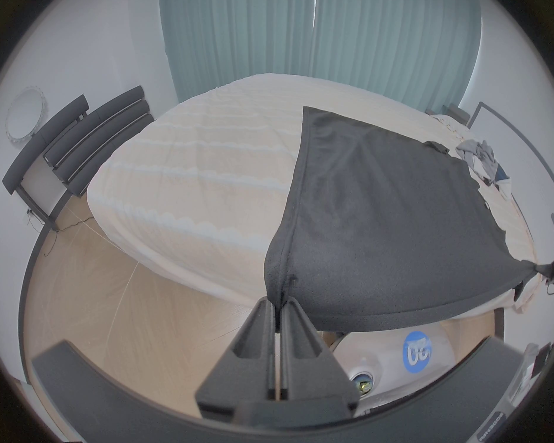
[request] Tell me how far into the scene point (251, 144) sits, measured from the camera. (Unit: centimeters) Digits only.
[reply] 23.7
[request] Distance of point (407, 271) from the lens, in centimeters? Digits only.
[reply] 11.9
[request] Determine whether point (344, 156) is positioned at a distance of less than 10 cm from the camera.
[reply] no
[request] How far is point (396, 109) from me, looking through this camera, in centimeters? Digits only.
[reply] 56.6
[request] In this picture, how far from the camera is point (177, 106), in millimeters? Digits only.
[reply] 359
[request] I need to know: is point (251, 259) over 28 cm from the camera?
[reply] no
